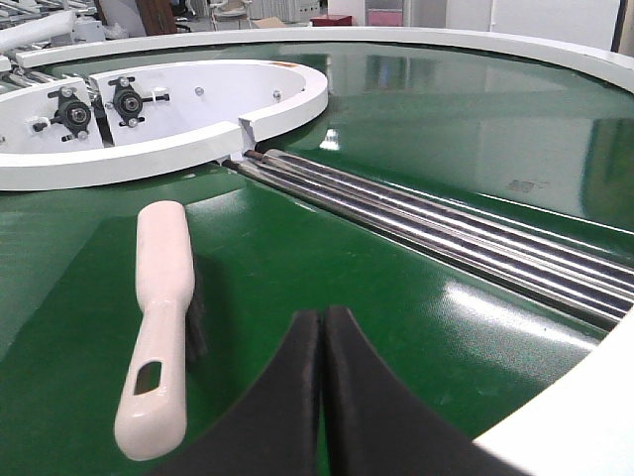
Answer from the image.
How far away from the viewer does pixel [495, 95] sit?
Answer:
About 866 millimeters.
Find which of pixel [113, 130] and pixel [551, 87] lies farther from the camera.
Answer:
Pixel [113, 130], it's more distant.
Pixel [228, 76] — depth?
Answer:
1098 millimeters from the camera.
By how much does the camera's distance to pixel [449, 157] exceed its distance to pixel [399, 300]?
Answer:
Pixel [449, 157] is farther by 262 millimeters.
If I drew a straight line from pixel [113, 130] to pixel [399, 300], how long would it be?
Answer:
Close to 915 millimeters.
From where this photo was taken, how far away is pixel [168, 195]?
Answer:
Approximately 567 millimeters.
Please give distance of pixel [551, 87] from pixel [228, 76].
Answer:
Around 659 millimeters.
